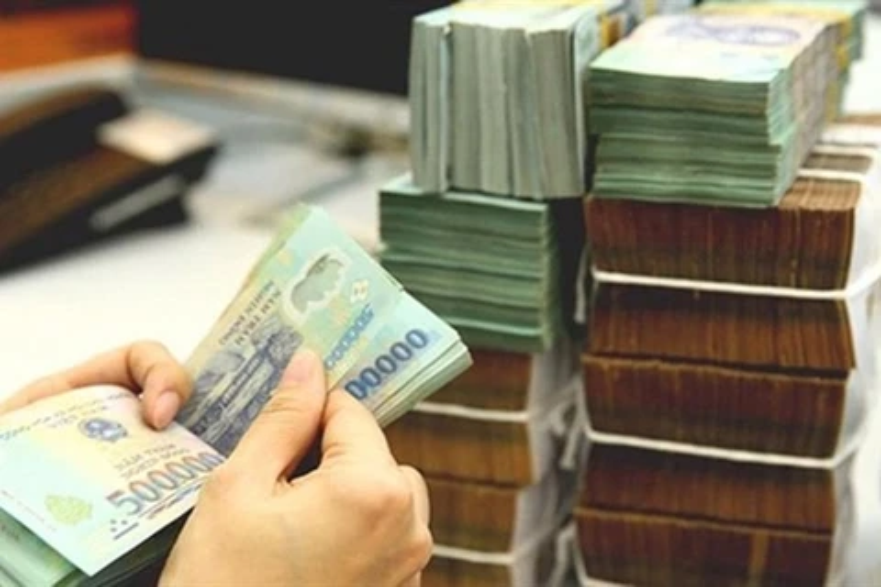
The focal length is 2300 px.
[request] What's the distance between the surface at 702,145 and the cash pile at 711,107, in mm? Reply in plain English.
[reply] roughly 16 millimeters
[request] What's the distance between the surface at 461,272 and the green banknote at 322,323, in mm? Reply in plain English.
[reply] roughly 94 millimeters
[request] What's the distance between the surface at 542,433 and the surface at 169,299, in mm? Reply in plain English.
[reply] roughly 256 millimeters
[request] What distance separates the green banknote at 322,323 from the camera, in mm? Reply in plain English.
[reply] The depth is 834 millimeters.
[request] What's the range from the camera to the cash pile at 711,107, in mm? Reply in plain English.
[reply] About 851 millimeters.
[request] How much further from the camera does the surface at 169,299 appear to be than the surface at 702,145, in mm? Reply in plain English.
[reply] Roughly 269 millimeters.
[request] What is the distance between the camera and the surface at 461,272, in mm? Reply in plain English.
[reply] 911 millimeters from the camera.
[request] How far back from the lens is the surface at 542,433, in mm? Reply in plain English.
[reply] The depth is 948 millimeters.
